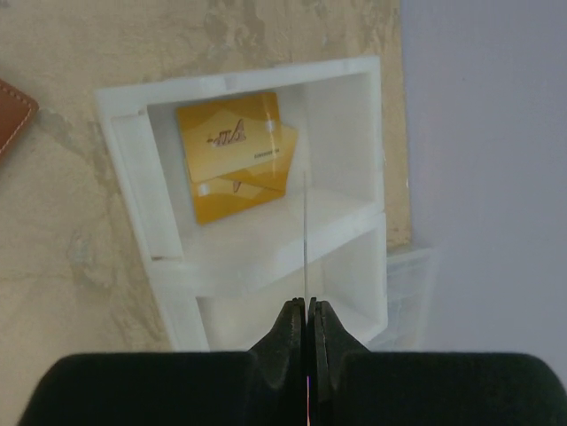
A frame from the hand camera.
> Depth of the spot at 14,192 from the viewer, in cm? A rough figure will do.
It's roughly 23cm from the lens.
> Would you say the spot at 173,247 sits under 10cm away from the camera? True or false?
False.
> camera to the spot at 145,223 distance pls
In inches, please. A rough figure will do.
The camera is 10in from the spot at 145,223.
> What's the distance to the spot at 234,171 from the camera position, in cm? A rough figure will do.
About 31cm from the camera.
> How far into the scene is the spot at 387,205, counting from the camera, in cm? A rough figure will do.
I'd estimate 45cm.
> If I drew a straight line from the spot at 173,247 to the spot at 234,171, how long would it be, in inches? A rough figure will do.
Straight line: 3in.
